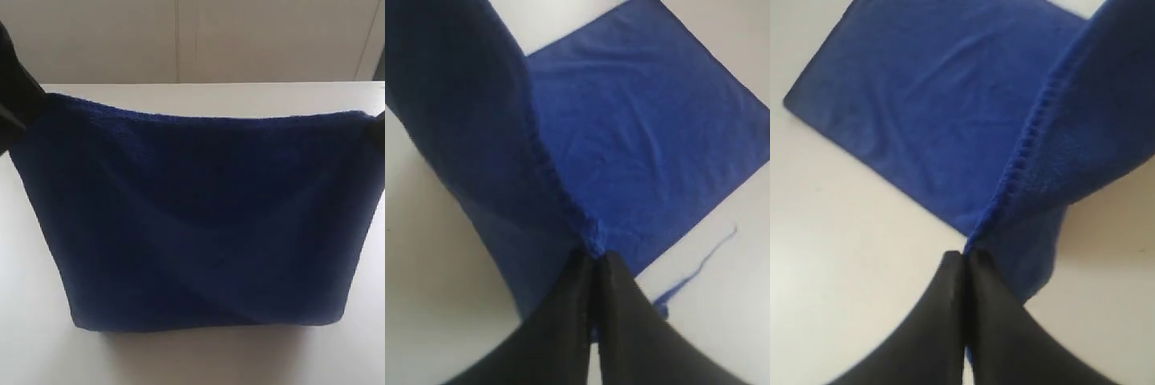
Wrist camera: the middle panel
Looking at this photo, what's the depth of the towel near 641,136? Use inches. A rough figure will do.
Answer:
It's 19 inches away.
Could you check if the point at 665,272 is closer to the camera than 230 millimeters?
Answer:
no
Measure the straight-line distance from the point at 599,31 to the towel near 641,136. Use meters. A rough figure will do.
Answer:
I get 0.16 meters.
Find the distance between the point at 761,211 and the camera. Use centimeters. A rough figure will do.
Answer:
The point at 761,211 sits about 46 centimeters away.
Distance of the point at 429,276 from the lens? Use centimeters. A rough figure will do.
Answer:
Maybe 40 centimeters.
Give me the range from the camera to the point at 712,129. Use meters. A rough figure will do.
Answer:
0.49 meters.
